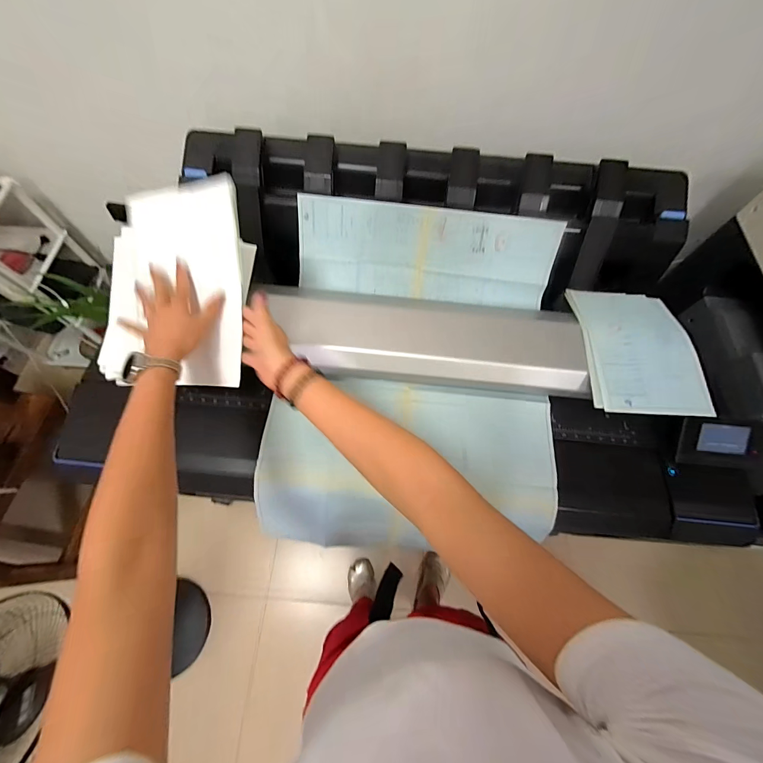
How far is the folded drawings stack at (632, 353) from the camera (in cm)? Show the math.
Edges: (566, 290), (716, 415)
Physical span ≈ 39.3 cm
Span in the image = sqrt((716 - 566)^2 + (415 - 290)^2) = 195 px
Focal length ≈ 340 px
Distance = focal length * physical span / span in the image = 340 * 39.3 / 195 = 68.5 cm
